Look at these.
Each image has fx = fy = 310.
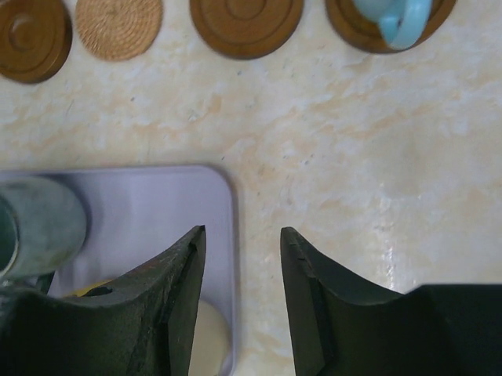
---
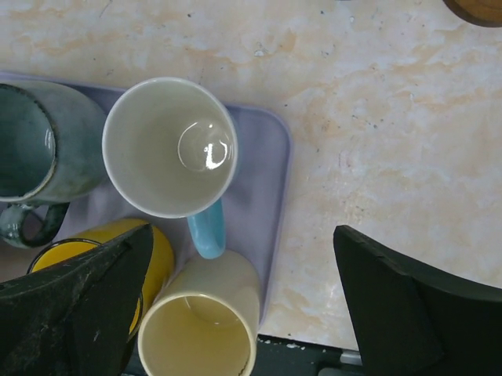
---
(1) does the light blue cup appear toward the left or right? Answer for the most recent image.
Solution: left
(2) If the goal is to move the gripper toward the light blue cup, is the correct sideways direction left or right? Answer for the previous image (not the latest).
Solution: right
